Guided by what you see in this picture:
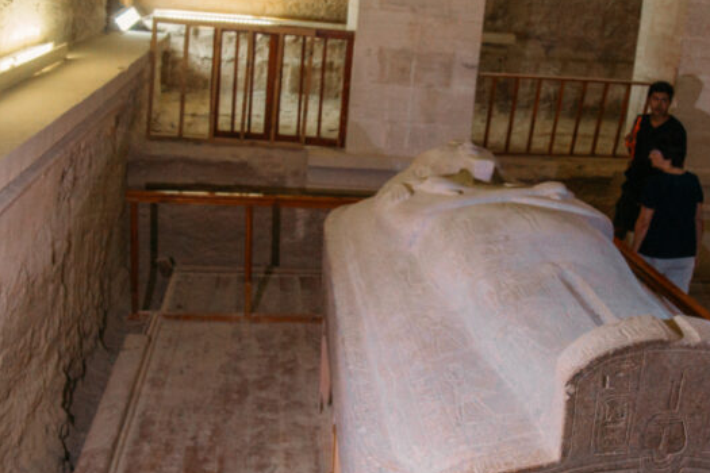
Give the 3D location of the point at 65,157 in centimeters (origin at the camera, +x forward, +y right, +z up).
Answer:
(413, -139, 39)

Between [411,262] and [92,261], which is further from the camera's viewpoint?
[92,261]

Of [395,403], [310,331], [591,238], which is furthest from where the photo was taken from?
[310,331]

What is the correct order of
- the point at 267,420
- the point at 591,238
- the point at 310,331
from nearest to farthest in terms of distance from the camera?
the point at 591,238 → the point at 267,420 → the point at 310,331

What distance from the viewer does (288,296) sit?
567 cm

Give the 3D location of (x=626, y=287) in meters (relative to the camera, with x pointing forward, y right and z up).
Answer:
(2.84, 0.94, -0.17)

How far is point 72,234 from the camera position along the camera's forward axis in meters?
4.31

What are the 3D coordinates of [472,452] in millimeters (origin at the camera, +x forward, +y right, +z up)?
(2169, 304, -551)

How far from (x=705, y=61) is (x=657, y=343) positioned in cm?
492

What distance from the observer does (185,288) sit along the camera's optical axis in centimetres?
579

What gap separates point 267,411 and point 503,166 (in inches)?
122

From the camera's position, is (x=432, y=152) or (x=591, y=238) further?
(x=432, y=152)

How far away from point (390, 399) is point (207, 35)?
22.4ft

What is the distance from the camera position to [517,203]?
338cm

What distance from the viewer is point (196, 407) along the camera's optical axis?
4178mm

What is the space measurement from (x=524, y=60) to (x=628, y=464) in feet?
25.4

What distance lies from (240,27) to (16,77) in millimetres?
1712

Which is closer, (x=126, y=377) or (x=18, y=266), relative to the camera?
(x=18, y=266)

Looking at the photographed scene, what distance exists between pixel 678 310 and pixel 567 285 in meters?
1.24

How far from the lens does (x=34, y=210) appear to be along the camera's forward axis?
361 centimetres

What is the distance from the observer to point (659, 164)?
4506 mm

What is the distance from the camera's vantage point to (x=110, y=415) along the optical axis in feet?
13.6

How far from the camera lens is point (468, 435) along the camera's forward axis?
2238 mm
